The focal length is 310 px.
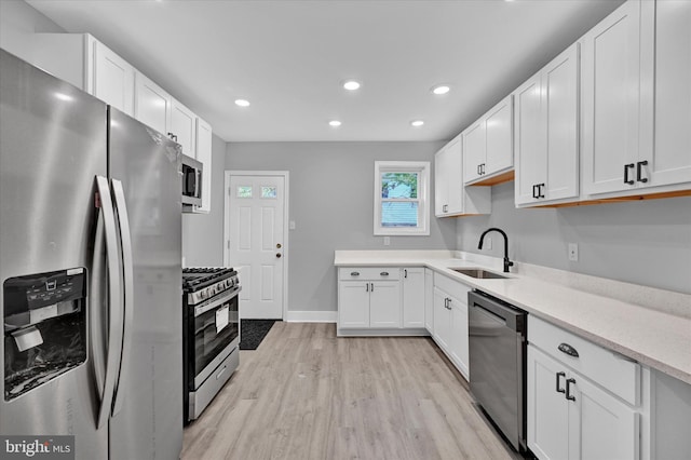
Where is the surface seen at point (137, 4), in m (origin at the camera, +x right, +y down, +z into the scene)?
(-1.15, -1.25, 1.71)

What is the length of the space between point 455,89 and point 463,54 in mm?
561

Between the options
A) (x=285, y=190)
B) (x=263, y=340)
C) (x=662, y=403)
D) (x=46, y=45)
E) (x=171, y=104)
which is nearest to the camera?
(x=662, y=403)

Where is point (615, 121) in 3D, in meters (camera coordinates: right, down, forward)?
(1.30, -0.52, 1.48)

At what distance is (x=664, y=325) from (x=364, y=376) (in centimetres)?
206

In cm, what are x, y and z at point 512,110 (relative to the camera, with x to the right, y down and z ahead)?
(129, -92, 238)

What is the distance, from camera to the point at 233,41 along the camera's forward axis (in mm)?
2047

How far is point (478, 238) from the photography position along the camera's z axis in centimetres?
368

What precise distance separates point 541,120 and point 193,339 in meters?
2.71

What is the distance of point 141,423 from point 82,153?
1.06m

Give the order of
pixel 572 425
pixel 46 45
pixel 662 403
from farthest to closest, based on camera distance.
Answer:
1. pixel 46 45
2. pixel 572 425
3. pixel 662 403

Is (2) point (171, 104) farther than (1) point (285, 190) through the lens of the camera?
No

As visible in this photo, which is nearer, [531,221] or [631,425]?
[631,425]

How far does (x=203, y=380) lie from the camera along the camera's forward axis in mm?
2160

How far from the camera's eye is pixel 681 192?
134 cm

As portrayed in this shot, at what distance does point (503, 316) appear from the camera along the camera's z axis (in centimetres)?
183

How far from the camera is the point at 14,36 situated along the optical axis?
1631 mm

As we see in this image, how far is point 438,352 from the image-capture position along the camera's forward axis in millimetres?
3285

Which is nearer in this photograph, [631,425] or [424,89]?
[631,425]

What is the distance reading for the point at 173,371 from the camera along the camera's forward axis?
1518 millimetres

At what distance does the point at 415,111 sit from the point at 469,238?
5.70 ft

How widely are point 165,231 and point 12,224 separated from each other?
27.8 inches

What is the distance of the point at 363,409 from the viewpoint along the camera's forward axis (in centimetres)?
223
